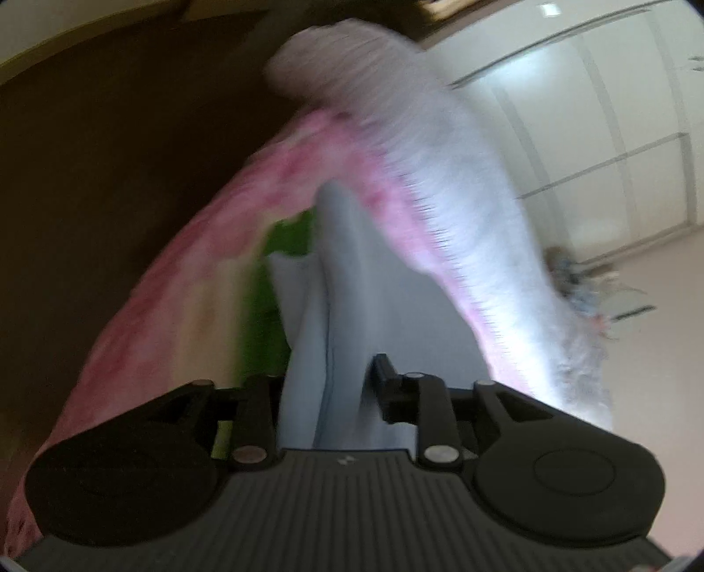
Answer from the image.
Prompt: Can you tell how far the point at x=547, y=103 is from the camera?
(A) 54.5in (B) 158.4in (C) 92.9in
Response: A

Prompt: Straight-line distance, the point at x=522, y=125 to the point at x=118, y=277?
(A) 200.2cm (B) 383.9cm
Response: A

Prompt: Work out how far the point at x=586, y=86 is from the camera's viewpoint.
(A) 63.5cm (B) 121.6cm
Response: B

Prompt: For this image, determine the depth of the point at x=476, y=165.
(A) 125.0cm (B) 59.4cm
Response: B

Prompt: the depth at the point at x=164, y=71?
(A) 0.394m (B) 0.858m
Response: B

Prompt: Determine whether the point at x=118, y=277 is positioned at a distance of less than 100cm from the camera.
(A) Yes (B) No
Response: A

